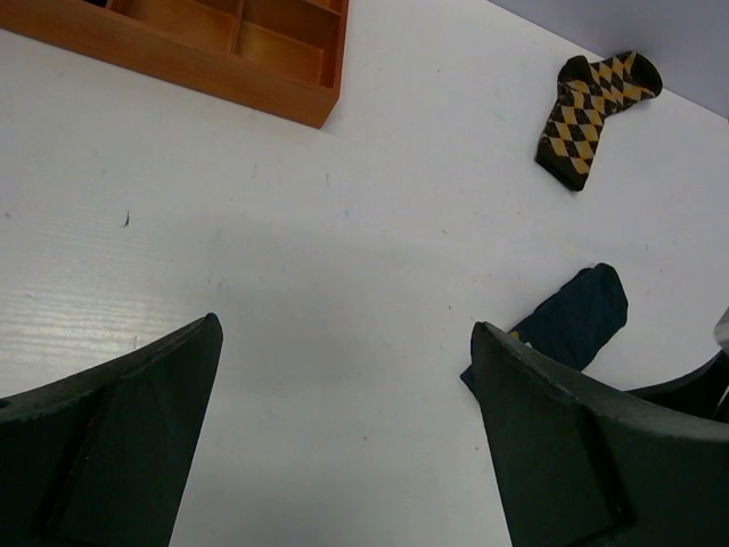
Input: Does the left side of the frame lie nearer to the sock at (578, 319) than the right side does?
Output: No.
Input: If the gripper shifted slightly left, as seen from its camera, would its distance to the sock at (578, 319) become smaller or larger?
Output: Larger.
